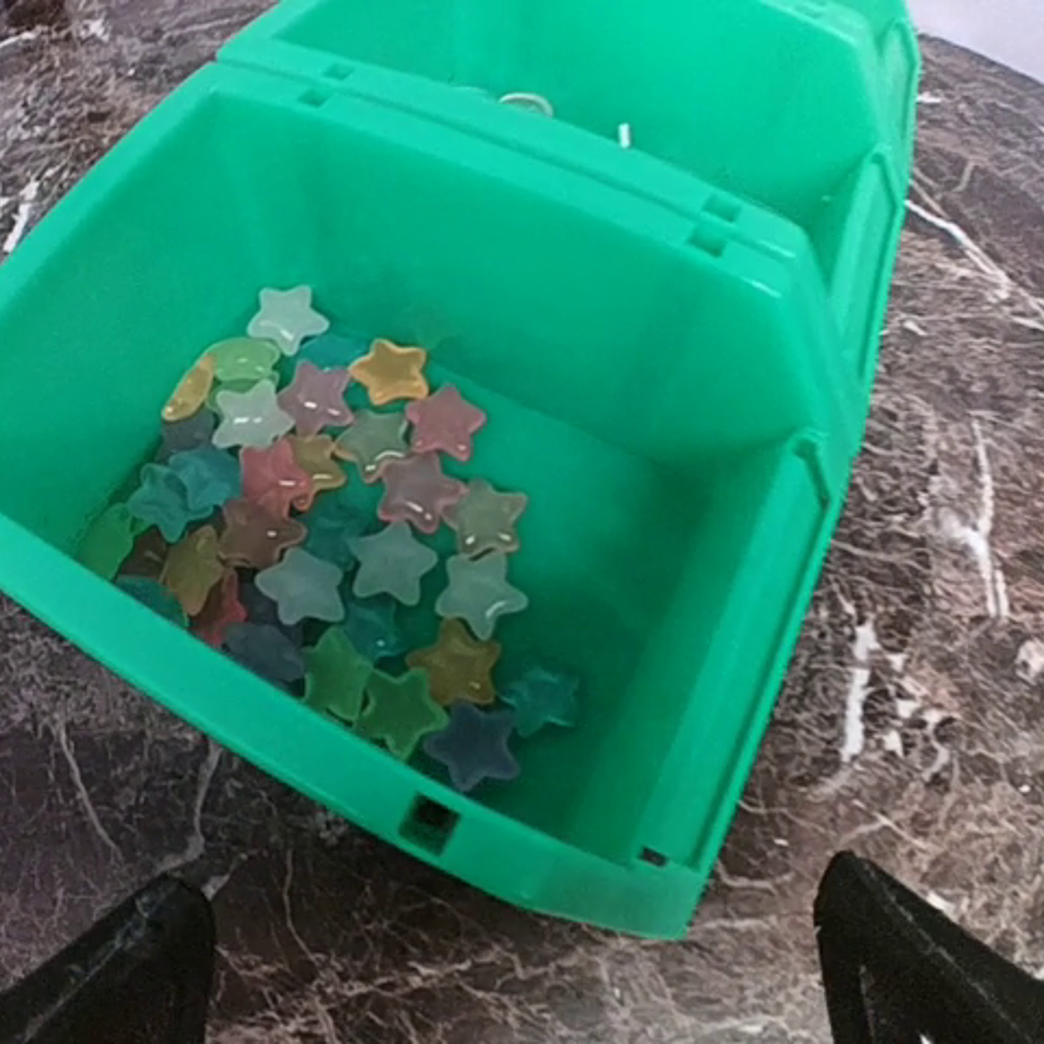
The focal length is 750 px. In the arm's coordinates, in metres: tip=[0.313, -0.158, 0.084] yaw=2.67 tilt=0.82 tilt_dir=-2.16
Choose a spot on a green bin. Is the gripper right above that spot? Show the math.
Green bin: pixel (475, 838)
Going straight down, the gripper lands at: (517, 920)
Gap right in the image: about -0.006 m
Gap up in the image: about 0.012 m
Image right, in the arm's axes = (cos(yaw), sin(yaw)) = (cos(2.67), sin(2.67)) = (-0.891, 0.454)
Image up, in the arm's axes = (-sin(yaw), cos(yaw)) = (-0.454, -0.891)
Move = gap right * image right + gap up * image up = -0.006 * (-0.891, 0.454) + 0.012 * (-0.454, -0.891) = (0.000, -0.013) m
Goal = tip + move = (0.313, -0.158) + (0.000, -0.013) = (0.313, -0.171) m
Distance to move = sqrt(0.000^2 + (-0.013)^2) = 0.013 m
Lined up (within 0.02 m)? 0.013 < 0.02, so yes
